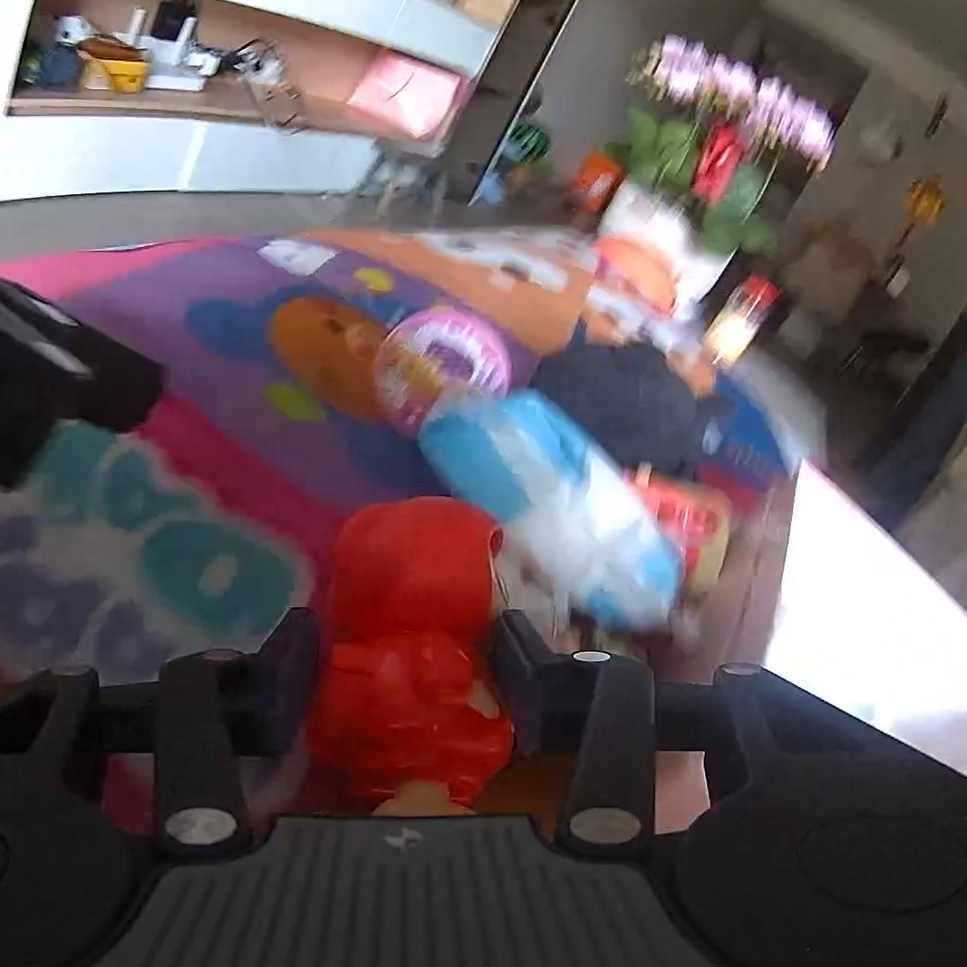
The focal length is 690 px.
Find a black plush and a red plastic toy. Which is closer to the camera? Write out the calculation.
Black plush: at (622, 394), depth ≈ 27.4 cm
Red plastic toy: at (406, 706), depth ≈ 12.0 cm
Depths: 12.0 < 27.4
Answer: red plastic toy
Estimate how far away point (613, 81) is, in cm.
326.4
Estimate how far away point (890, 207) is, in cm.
384.2
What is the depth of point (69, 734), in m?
0.070
